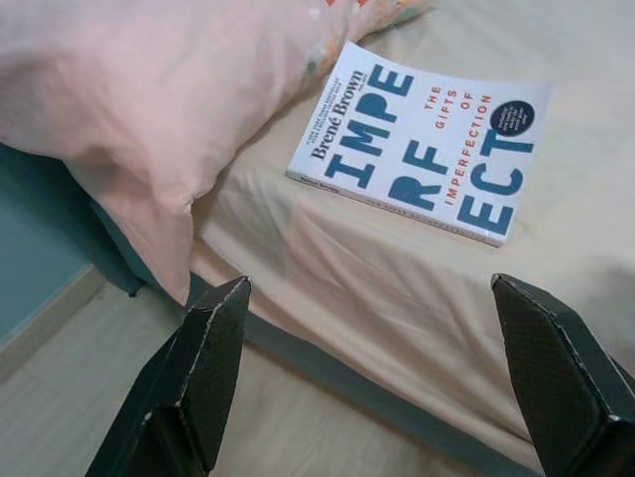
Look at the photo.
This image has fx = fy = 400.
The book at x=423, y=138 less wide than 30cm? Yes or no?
yes
